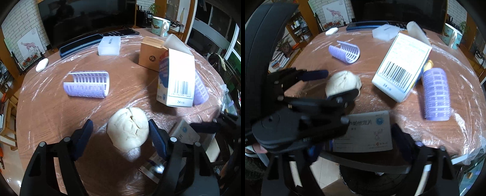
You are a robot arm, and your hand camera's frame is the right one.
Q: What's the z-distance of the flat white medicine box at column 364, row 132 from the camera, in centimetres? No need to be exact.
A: 11 cm
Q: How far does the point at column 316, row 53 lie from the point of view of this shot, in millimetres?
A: 245 mm
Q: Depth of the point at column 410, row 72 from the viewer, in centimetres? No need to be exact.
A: 9 cm
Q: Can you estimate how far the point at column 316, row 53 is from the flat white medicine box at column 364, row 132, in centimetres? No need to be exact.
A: 28 cm
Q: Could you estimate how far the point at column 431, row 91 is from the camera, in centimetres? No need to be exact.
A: 10 cm
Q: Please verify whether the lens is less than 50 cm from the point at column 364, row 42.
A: yes
